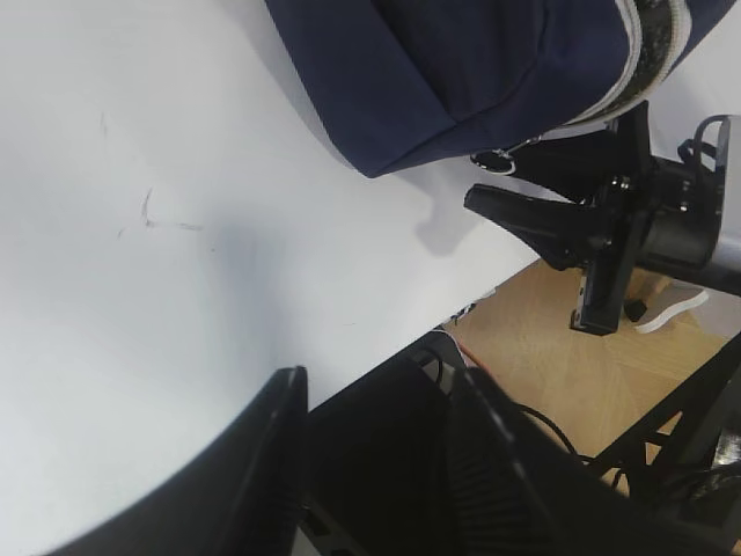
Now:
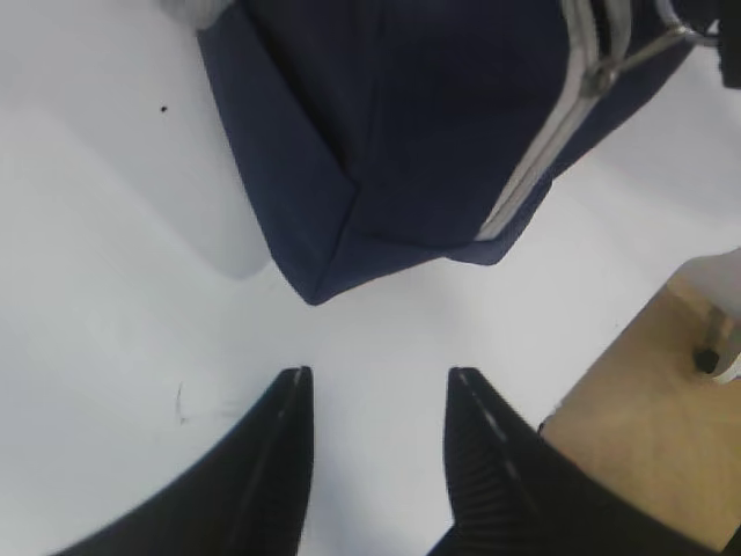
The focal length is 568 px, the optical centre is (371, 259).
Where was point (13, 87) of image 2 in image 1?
out of view
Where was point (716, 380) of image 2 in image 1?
[638, 328]
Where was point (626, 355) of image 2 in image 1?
[565, 290]
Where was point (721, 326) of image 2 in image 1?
[656, 283]
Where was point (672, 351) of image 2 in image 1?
hidden
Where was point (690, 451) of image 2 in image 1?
[598, 385]
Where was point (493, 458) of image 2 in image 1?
on the gripper
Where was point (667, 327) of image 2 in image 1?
hidden
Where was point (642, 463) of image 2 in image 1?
[552, 387]
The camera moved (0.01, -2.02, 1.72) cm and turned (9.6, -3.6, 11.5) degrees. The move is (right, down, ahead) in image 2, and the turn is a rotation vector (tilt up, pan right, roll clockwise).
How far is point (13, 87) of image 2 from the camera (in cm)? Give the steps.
Same point in image 1: out of view, so can't triangulate
Estimated depth ≈ 24.1 cm
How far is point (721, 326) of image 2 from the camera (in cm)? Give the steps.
Same point in image 1: (656, 283)
Lens distortion: small
Without the rotation = (656, 283) rotated by (-9.6, 3.6, -11.5) degrees = (715, 317)
Parallax in y = 317 - 326 = -9 px, too small to triangulate
Estimated depth ≈ 140.1 cm
